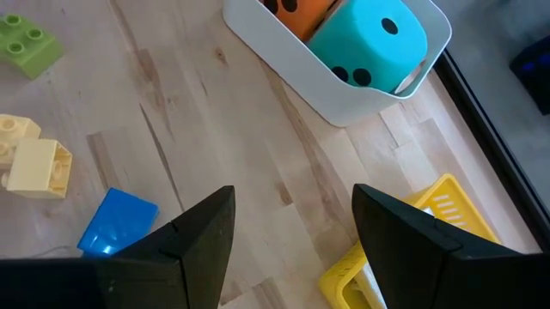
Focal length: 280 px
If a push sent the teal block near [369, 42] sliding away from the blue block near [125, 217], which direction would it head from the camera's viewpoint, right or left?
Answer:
right
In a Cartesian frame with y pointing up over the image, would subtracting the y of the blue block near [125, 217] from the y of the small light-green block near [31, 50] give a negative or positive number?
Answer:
positive
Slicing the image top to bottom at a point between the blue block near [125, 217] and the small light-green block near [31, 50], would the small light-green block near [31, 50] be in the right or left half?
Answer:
left
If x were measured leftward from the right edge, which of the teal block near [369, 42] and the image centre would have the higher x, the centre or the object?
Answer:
the centre
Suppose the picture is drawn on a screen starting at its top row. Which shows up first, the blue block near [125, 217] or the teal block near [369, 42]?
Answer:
the teal block
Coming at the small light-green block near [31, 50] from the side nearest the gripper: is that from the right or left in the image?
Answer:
right
